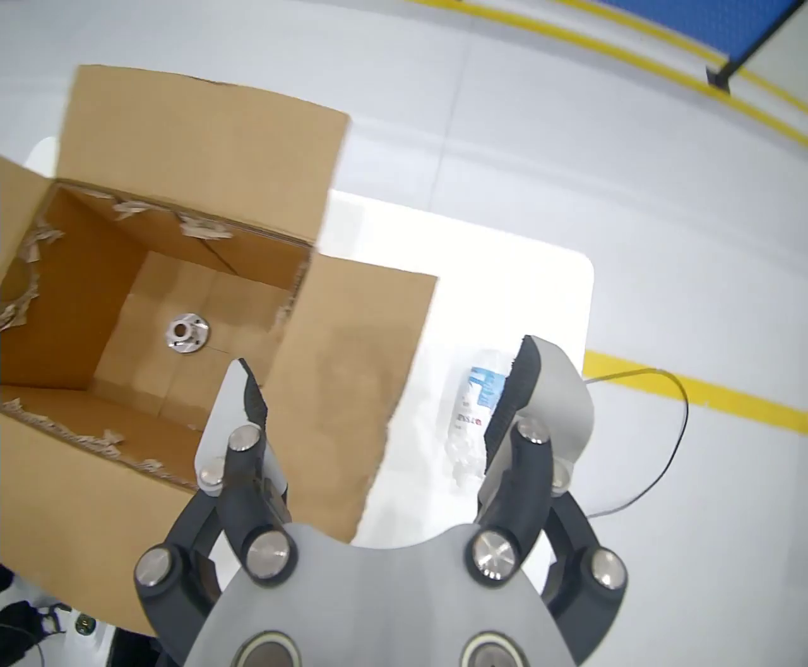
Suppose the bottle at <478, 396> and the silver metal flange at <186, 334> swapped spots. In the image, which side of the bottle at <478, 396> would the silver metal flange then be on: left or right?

right

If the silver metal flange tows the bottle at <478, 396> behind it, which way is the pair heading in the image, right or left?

left

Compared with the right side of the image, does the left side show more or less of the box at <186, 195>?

more

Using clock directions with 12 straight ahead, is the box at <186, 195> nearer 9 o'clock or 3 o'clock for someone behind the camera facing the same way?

9 o'clock

